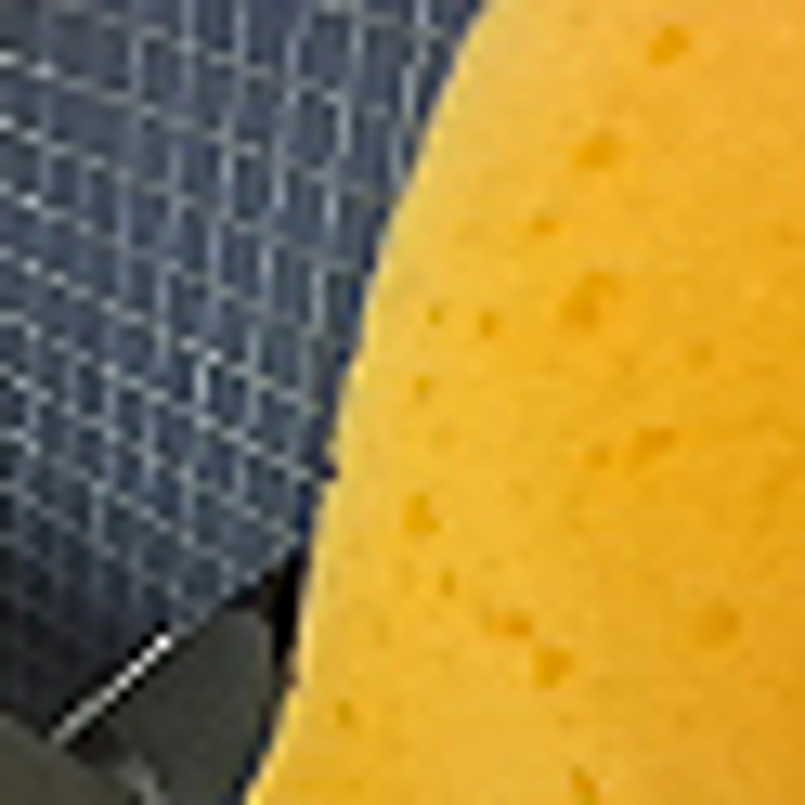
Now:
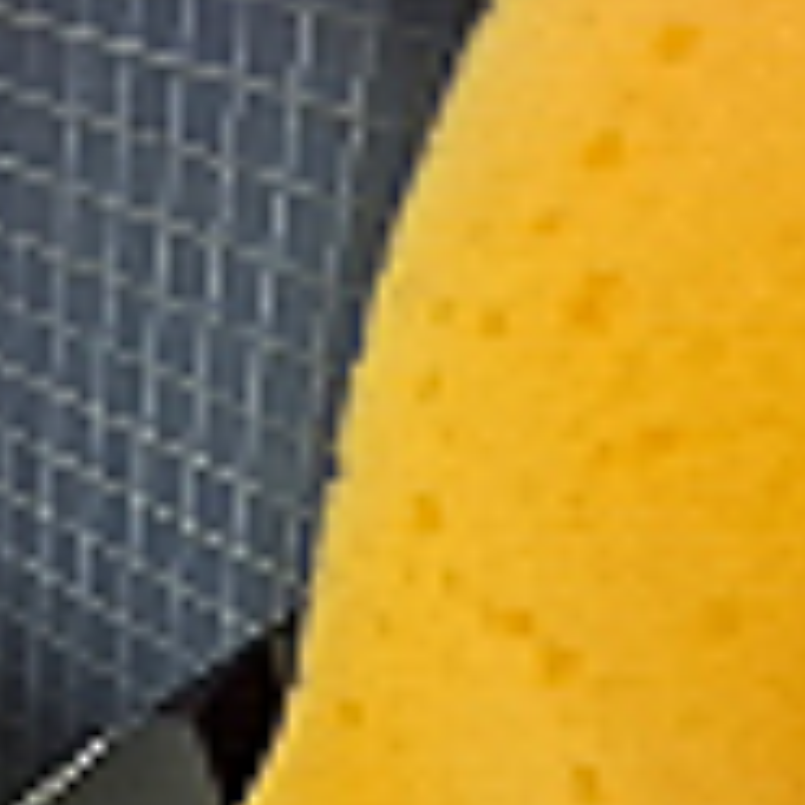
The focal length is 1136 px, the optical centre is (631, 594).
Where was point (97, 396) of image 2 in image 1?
[163, 317]
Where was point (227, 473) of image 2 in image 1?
[291, 396]
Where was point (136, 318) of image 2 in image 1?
[201, 242]
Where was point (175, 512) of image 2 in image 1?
[239, 434]
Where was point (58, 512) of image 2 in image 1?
[125, 434]
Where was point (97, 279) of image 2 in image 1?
[166, 206]
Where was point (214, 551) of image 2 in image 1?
[278, 473]
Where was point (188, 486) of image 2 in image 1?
[252, 408]
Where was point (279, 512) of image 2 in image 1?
hidden
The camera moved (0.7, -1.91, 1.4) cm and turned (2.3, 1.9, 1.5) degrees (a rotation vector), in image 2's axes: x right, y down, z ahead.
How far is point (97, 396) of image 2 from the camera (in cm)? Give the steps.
In image 1: (163, 317)
Lens distortion: small
With the camera's turn undone = (163, 317) rotated by (-2.3, -1.9, -1.5) degrees = (116, 374)
Shift in y = 374 - 396 = -22 px
Pixels from centre = 374 - 594 = -220 px
Depth = (focal length * move down - pixels from centre * move ahead) / shift = (1136 * (-1.91) - (-220) * 1.4) / (-22) = (-2169.76 - (-308)) / (-22) = -1861.76 / (-22) = 84.6 cm
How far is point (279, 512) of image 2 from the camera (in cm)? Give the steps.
In image 1: hidden, so can't triangulate
Depth: about 77.0 cm
